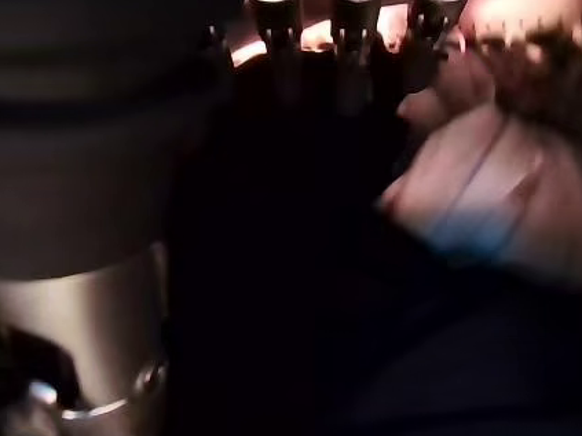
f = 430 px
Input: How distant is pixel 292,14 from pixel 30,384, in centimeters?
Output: 10.8 cm.
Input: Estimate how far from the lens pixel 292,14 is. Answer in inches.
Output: 4.7 in.
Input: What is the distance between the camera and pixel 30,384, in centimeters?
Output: 9.0 cm.
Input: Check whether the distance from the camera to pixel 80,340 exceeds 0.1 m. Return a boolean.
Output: False
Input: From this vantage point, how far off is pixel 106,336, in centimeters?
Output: 8.5 cm.
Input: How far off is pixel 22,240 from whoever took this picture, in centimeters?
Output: 6.8 cm.
